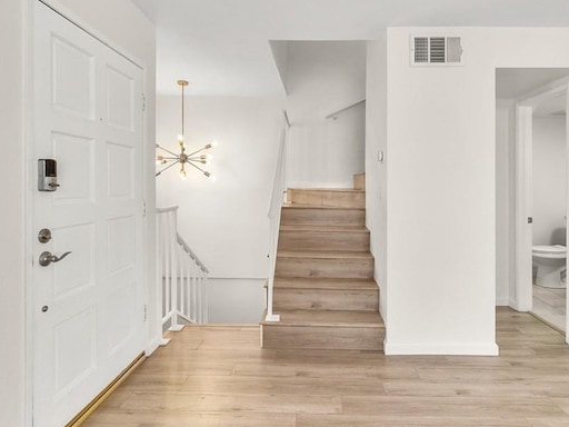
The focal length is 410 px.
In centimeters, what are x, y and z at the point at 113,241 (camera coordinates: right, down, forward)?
(-100, 17, 247)

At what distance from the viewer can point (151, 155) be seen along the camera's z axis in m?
2.99

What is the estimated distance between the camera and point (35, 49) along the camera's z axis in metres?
1.80

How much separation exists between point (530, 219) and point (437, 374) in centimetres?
217

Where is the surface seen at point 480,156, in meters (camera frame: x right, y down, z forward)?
(1.43, -0.42, 2.88)

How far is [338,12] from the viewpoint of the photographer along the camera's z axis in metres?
2.72

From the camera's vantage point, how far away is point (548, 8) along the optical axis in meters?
2.53

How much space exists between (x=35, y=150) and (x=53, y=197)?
233mm

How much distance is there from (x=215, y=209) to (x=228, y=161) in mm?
657

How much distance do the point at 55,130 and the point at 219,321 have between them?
4.05 meters

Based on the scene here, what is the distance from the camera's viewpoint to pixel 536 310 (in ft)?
12.9

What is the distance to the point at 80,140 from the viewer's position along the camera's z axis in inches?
83.9

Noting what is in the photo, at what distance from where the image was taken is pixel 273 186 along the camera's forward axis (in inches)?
127

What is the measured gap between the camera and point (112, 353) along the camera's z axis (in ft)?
8.15

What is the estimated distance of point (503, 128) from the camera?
4005 millimetres

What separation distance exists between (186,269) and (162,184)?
1.32 meters

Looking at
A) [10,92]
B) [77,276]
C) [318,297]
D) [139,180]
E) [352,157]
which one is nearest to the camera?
[10,92]

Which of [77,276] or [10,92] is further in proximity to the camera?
[77,276]

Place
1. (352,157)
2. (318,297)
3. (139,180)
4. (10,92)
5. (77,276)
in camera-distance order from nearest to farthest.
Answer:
(10,92) → (77,276) → (139,180) → (318,297) → (352,157)

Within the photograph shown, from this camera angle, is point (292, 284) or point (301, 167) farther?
point (301, 167)

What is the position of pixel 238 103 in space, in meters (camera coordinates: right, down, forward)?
(-0.59, -1.43, 5.39)

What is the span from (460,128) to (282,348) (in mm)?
2084

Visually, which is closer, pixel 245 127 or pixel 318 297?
pixel 318 297
